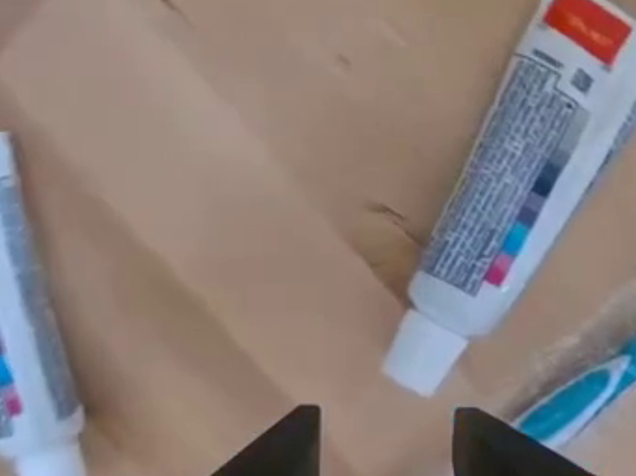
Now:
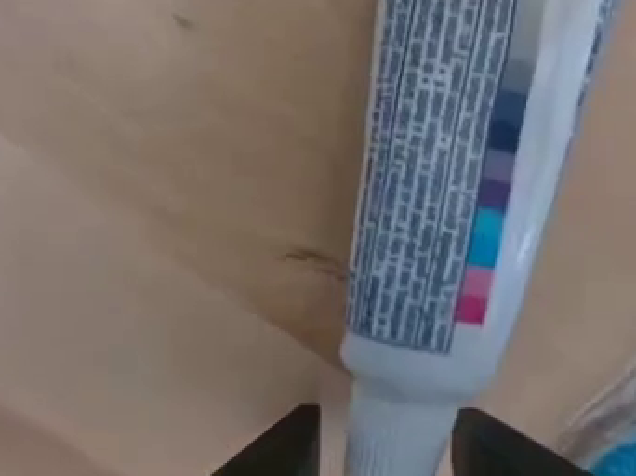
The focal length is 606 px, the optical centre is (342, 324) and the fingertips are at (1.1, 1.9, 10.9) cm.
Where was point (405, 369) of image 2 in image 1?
[447, 301]
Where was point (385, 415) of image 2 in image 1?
[426, 329]
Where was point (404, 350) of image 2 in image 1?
[450, 286]
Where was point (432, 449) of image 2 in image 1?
[449, 360]
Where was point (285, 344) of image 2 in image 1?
[362, 269]
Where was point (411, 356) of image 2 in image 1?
[453, 291]
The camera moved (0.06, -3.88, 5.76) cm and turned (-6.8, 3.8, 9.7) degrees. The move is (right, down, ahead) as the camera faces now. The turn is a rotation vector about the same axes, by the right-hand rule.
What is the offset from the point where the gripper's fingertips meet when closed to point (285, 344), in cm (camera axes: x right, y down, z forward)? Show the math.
Match in image 1: (362, 269)
Lens distortion: small
With the camera's turn undone = (362, 269) rotated by (6.8, -3.8, -9.7) degrees = (306, 196)
Parallax in y = 196 - 344 = -148 px
Pixels from centre = 196 - 324 = -128 px
Depth = (focal length * move down - pixels from centre * move ahead) / parallax = (606 * (-3.88) - (-128) * 5.76) / (-148) = (-2351.28 - (-737.28)) / (-148) = -1614 / (-148) = 10.9 cm
Right of the camera = (x - centre x) * depth / focal length = (285 - 342) * 10.9 / 606 = -1.0 cm
Down from the camera = (y - centre y) * depth / focal length = (344 - 324) * 10.9 / 606 = 0.4 cm
From the fingertips = (right, down, depth) - fingertips = (-1.0, 0.4, 10.9) - (1.1, 1.9, 10.9) = (-2.1, -1.5, 0.0) cm
If I closed now, would that point be between the fingertips? maybe
